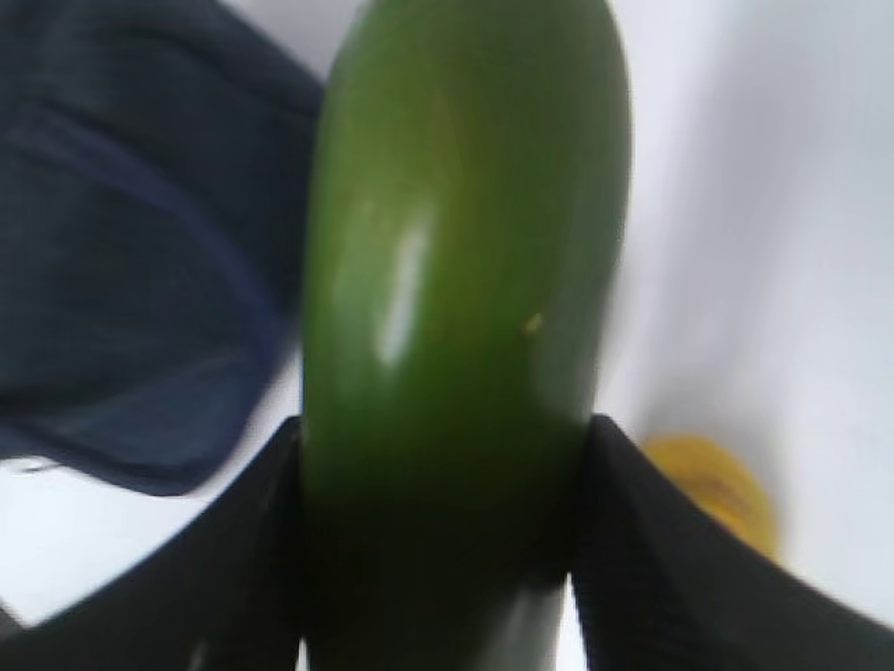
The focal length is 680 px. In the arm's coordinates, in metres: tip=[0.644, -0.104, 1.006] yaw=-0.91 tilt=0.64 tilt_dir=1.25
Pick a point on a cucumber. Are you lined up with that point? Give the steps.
Cucumber: at (461, 252)
Spot straight below the gripper: (443, 453)
Offset right in the image ≈ 0.019 m
Offset up in the image ≈ 0.027 m
Image right, in the arm's axes = (cos(yaw), sin(yaw)) = (cos(-0.91), sin(-0.91)) = (0.614, -0.790)
Image up, in the arm's axes = (-sin(yaw), cos(yaw)) = (0.790, 0.614)
Move = offset right × image right + offset up × image up = 0.019 × (0.614, -0.790) + 0.027 × (0.790, 0.614) = (0.033, 0.002) m
Goal = tip + move = (0.644, -0.104) + (0.033, 0.002) = (0.677, -0.102) m
Distance to move = √(0.033² + 0.002²) = 0.033 m
Lined up (within 0.02 m)? 0.033 ≥ 0.02, so no
